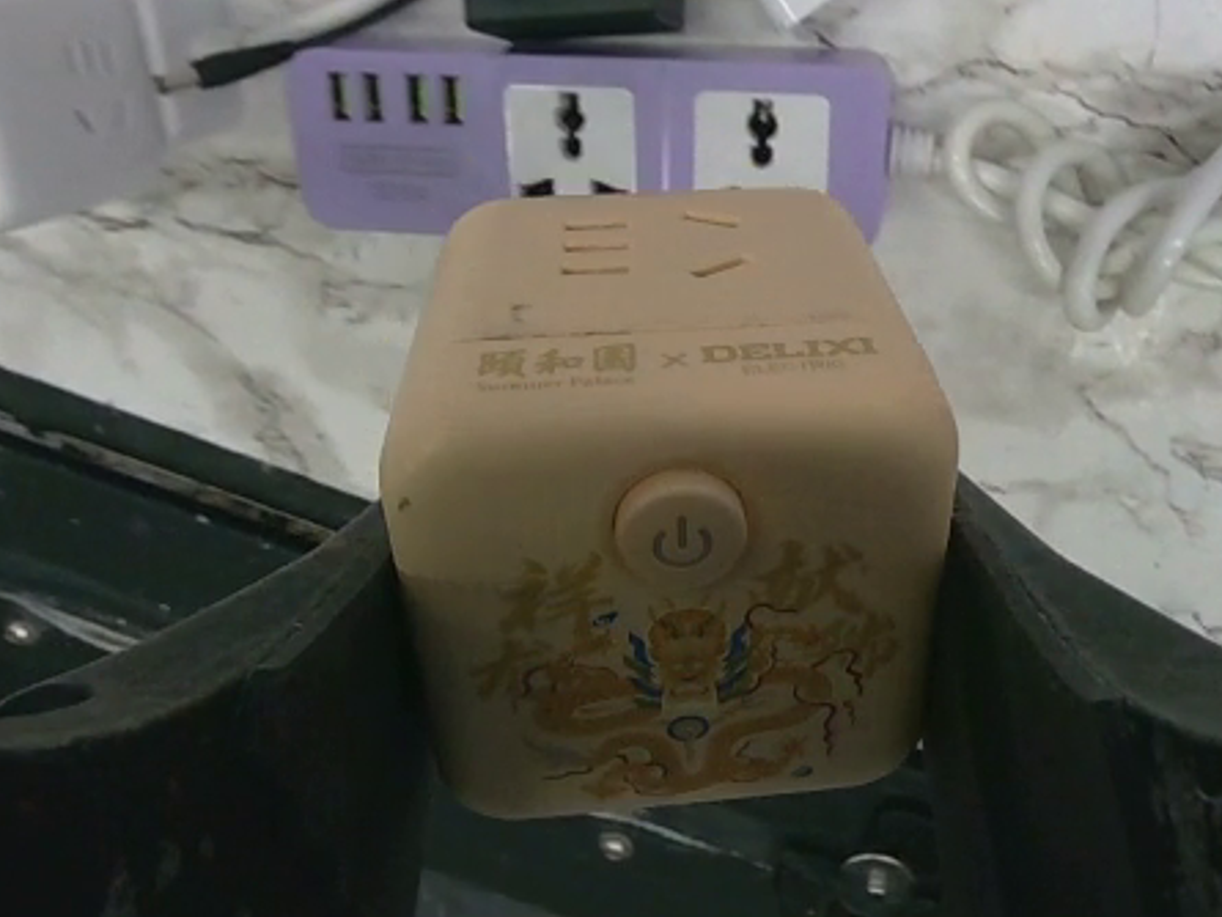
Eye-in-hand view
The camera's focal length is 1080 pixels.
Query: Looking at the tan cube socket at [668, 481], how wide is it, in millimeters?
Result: about 55 millimeters
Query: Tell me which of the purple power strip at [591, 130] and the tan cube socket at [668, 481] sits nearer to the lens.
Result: the tan cube socket
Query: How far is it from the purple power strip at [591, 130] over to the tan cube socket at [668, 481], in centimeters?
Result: about 19.0 centimeters
